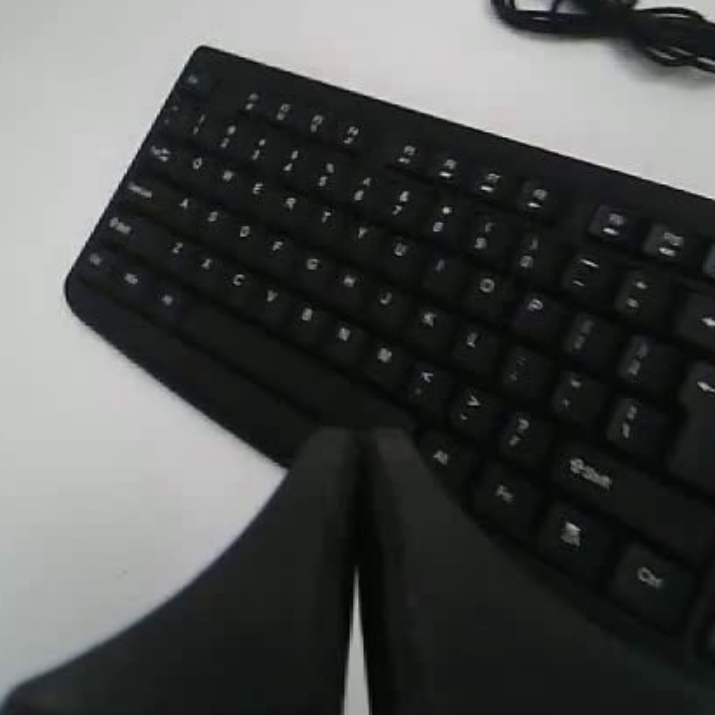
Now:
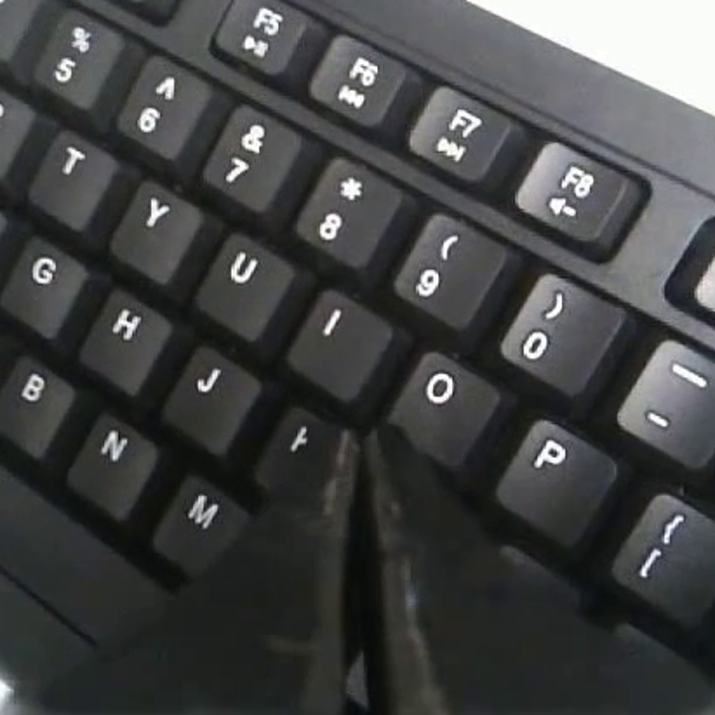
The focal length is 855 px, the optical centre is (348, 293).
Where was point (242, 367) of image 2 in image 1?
[401, 291]
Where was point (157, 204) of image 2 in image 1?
[362, 228]
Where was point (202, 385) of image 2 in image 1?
[383, 301]
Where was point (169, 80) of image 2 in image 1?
[368, 178]
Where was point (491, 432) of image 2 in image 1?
[509, 299]
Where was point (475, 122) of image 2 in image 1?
[497, 177]
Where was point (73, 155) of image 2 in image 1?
[326, 214]
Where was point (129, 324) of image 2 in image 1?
[350, 280]
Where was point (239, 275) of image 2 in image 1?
[398, 252]
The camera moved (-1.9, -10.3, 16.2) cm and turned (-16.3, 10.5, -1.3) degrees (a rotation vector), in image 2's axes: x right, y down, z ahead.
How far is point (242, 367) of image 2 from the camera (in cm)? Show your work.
Same point in image 1: (401, 291)
Lens distortion: small
Without the rotation = (401, 291) rotated by (16.3, -10.5, 1.3) degrees = (244, 39)
Shift in y = 39 - 367 = -328 px
Pixels from centre = 39 - 293 = -254 px
Depth = (focal length * move down - pixels from centre * move ahead) / shift = (855 * (-10.3) - (-254) * 16.2) / (-328) = (-8806.5 - (-4114.8)) / (-328) = -4691.7 / (-328) = 14.3 cm
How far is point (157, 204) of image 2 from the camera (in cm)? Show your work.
Same point in image 1: (362, 228)
Lens distortion: small
Without the rotation = (362, 228) rotated by (16.3, -10.5, 1.3) degrees = (203, -34)
Shift in y = -34 - 204 = -238 px
Pixels from centre = -34 - 293 = -327 px
Depth = (focal length * move down - pixels from centre * move ahead) / shift = (855 * (-10.3) - (-327) * 16.2) / (-238) = (-8806.5 - (-5297.4)) / (-238) = -3509.1 / (-238) = 14.7 cm
